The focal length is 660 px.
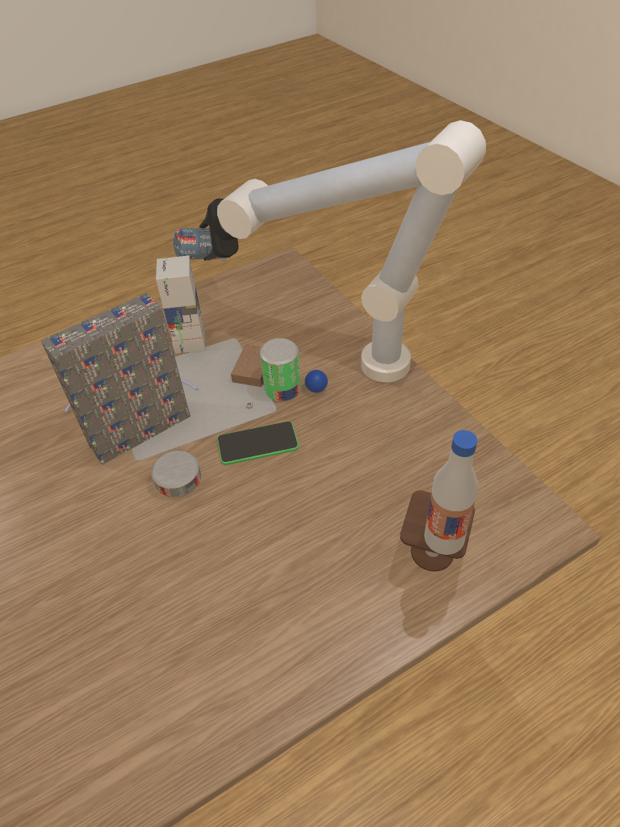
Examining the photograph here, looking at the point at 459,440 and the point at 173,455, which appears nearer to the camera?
the point at 459,440

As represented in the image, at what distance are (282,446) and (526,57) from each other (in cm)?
305.3

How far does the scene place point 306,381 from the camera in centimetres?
130.8

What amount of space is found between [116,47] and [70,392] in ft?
12.640

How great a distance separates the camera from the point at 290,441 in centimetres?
123.7

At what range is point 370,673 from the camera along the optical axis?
3.116 ft

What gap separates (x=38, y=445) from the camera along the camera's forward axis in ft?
4.155

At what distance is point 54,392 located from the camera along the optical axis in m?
1.360

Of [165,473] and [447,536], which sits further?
[165,473]

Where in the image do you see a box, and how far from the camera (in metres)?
(249, 367), 1.352 metres

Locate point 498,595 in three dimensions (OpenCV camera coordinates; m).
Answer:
(0.294, 0.284, 1.022)

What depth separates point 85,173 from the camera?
350.7cm

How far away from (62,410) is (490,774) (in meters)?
1.258

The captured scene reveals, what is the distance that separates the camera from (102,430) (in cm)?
117.5

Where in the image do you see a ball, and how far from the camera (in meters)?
(316, 381), 1.296 meters

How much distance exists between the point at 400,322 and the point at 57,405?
0.709 meters

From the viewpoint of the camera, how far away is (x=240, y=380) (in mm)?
1348

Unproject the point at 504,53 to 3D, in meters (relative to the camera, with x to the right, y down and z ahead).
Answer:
(1.025, -1.891, 3.446)

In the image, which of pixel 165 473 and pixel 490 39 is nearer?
pixel 165 473
